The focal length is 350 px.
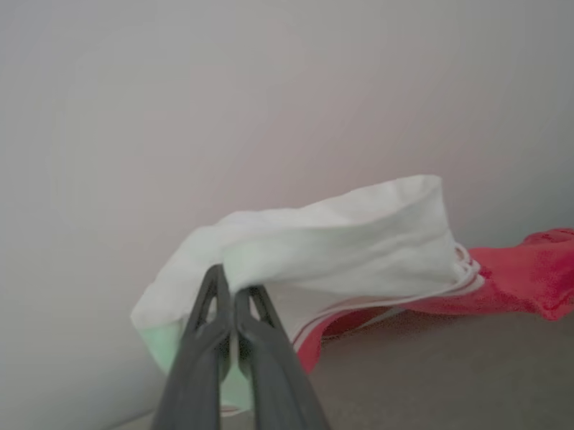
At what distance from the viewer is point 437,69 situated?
32.9cm

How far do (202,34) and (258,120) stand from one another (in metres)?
0.08

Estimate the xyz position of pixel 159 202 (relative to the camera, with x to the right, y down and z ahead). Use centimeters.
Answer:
(-11.8, -1.2, 31.7)

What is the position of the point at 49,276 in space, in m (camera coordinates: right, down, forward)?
(-0.241, 0.062, 0.329)

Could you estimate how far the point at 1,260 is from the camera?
312mm

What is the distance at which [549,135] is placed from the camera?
16.09 inches

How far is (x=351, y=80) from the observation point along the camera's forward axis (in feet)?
1.02

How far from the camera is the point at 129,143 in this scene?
283 mm

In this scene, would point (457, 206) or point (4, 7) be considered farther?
point (457, 206)

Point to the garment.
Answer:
[343,248]

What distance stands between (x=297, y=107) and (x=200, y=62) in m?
0.09

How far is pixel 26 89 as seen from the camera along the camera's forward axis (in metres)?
0.26

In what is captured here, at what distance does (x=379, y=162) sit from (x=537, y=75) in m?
0.17

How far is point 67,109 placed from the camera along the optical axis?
0.27 metres

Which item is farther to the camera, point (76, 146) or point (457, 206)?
point (457, 206)

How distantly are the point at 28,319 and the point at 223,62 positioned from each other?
0.34 meters

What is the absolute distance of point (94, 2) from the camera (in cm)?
23.8

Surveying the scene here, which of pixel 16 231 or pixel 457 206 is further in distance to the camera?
pixel 457 206
